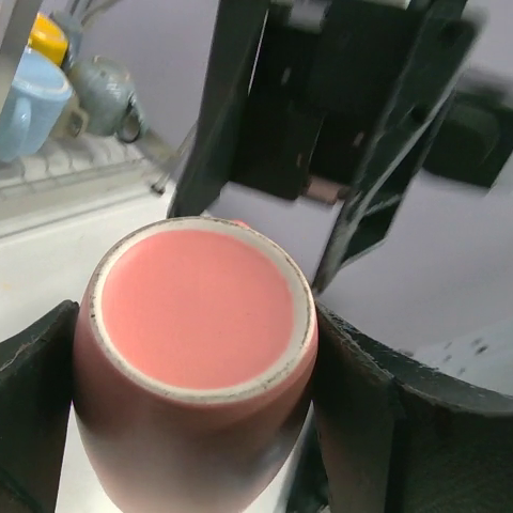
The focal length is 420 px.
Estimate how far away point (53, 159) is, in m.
0.507
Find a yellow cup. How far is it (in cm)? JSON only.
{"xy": [46, 40], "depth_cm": 52.1}
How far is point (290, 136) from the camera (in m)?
0.209
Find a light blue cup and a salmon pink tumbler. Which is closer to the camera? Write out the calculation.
Light blue cup: at (42, 90), depth ≈ 42.6 cm
Salmon pink tumbler: at (196, 344), depth ≈ 9.9 cm
Compare the depths: 9.9 < 42.6
Closer: salmon pink tumbler
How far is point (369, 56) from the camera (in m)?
0.181
